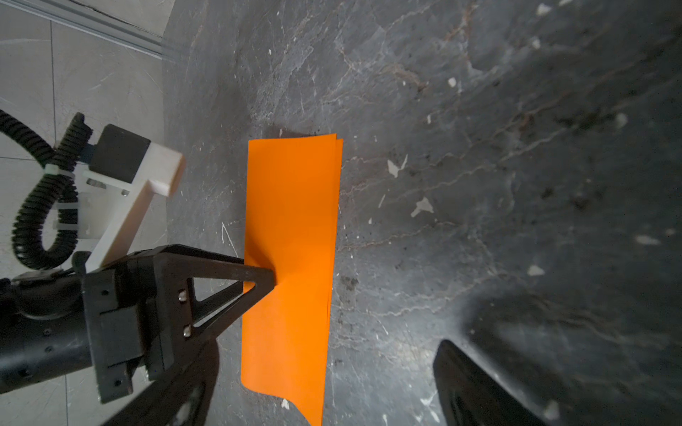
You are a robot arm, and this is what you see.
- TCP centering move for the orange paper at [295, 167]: 2.2 cm to the left, 3.6 cm up
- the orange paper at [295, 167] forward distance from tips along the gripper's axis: 11.2 cm
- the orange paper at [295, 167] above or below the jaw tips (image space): above
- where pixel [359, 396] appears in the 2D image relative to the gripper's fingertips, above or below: below
